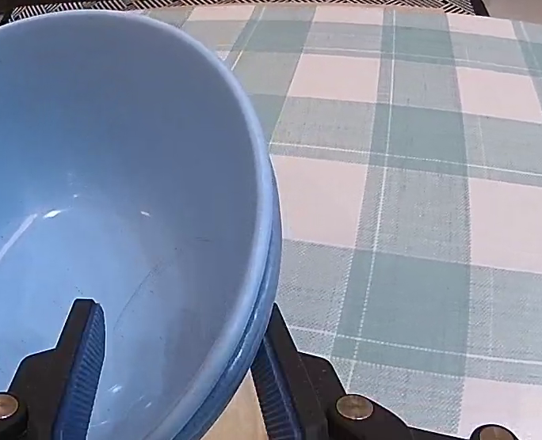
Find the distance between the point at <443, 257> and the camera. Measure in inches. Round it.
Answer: 12 inches
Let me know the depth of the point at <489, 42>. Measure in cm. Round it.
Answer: 48 centimetres
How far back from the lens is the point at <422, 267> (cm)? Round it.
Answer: 31 centimetres
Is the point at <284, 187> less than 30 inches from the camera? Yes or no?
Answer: yes
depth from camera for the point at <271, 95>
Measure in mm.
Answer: 448 millimetres
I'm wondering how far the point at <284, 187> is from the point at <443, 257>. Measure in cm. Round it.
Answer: 13 centimetres
